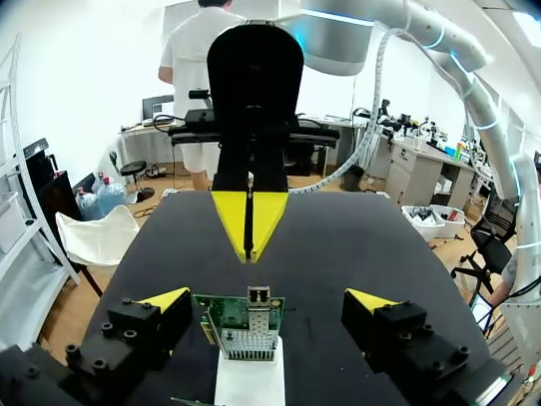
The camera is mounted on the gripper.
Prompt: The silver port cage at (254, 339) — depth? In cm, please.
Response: About 14.4 centimetres.

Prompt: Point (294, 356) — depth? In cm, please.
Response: About 21.3 centimetres.

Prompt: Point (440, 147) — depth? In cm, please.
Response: About 209.9 centimetres.

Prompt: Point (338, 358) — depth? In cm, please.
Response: About 20.6 centimetres.

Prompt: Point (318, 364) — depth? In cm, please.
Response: About 20.1 centimetres.

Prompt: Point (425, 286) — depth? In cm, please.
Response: About 29.8 centimetres.

